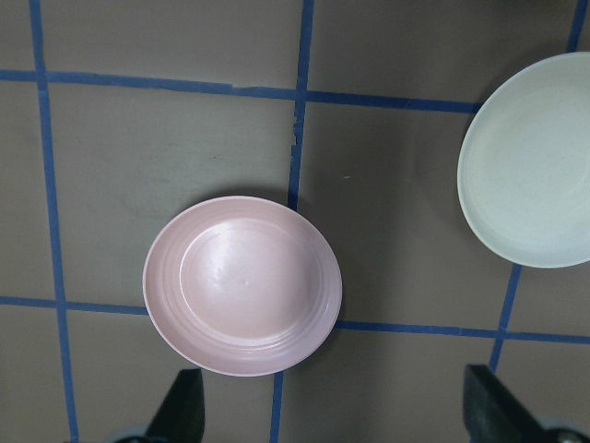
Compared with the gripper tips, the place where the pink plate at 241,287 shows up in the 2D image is higher.
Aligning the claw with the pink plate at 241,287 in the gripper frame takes 3 inches left and 2 inches down.
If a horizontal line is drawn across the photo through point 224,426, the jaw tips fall above it.
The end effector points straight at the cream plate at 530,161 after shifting 8 inches right and 3 inches up.
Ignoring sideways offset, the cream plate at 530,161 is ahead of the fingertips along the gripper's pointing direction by 10 inches.
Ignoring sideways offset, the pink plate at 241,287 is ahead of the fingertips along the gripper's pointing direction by 12 inches.
